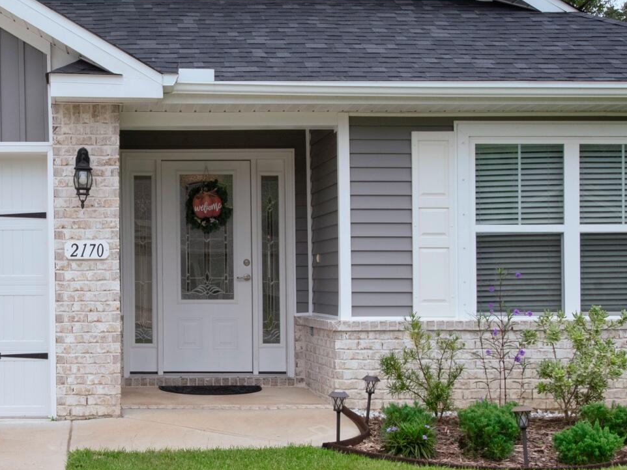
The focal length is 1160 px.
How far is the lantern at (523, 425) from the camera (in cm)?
702.0
